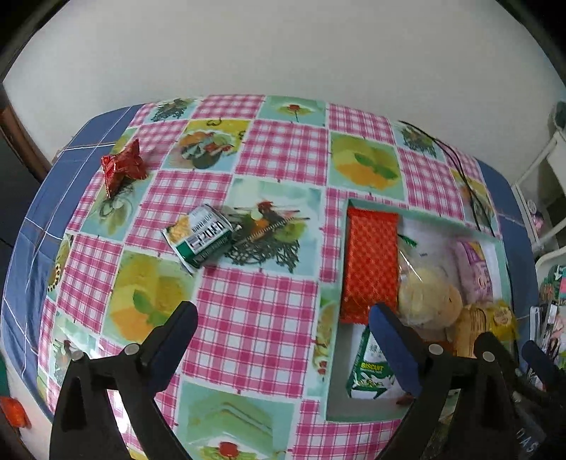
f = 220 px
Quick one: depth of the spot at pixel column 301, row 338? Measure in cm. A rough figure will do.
about 20 cm
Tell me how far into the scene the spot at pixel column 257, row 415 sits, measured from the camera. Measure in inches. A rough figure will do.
about 6 in
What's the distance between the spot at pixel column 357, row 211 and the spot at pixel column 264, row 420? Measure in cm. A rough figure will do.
about 23 cm
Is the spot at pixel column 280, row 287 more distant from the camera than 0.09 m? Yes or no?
yes
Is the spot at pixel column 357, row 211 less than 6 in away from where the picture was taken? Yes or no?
no
